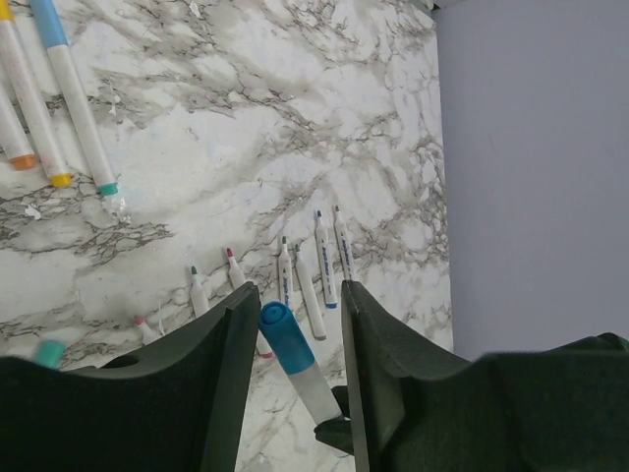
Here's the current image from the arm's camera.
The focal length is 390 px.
In a camera frame with z pointing forward, is the z-offset from the blue cap at (278, 324) to the orange cap at (23, 162) negative or positive?
positive
Suppose the frame gets spun around a half turn. Would the orange cap at (23, 162) then be to the left or right of the blue cap at (278, 324)?
right
Would a small leftward step of the gripper, as seen by the wrist camera, shrink its side-to-side gap to the orange cap at (23, 162)?
yes
Does a band rising from the image's bottom edge touch the blue cap at (278, 324) before it touches the orange cap at (23, 162)?
yes
